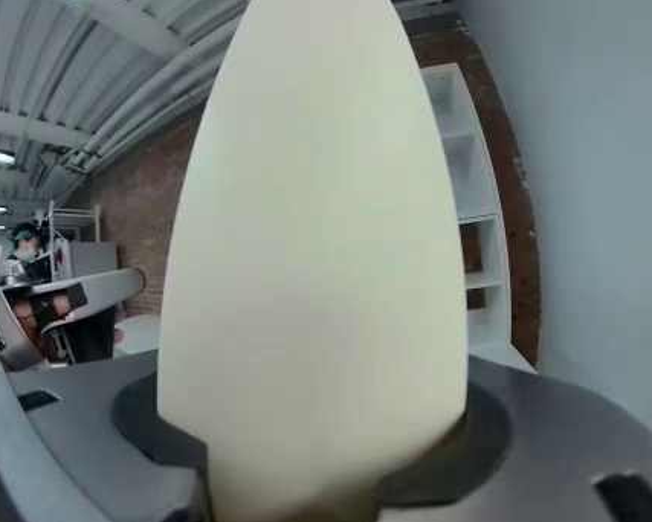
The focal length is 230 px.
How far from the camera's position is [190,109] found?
1.573 meters

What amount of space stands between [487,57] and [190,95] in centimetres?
215.6

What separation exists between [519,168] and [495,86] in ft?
1.662

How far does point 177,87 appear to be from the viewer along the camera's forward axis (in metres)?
1.250

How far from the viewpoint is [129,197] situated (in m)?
1.953

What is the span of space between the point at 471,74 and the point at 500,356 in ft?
4.745

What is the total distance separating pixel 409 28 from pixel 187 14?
1.643m

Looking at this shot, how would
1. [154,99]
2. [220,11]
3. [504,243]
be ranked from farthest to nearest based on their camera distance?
[154,99] > [220,11] > [504,243]

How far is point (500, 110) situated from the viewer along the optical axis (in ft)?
3.074

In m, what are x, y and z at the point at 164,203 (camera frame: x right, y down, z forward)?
(-1.449, -0.464, 1.736)

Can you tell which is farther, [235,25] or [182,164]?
[182,164]

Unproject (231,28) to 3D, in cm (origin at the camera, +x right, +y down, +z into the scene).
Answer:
(-55.5, -135.4, 86.5)

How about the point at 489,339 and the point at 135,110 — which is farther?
the point at 135,110

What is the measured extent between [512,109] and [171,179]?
250.9 centimetres

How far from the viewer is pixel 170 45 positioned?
1.004 meters

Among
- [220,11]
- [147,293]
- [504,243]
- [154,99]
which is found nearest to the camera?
[504,243]

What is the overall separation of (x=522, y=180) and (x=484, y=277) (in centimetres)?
58.4

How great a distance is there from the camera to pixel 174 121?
1.645 metres

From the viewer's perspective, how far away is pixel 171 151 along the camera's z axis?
5.483ft

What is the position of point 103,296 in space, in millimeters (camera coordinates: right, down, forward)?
(-187, 40, 150)

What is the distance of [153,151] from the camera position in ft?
5.802

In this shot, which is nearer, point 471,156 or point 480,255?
point 471,156

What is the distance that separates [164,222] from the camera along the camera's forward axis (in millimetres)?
1752
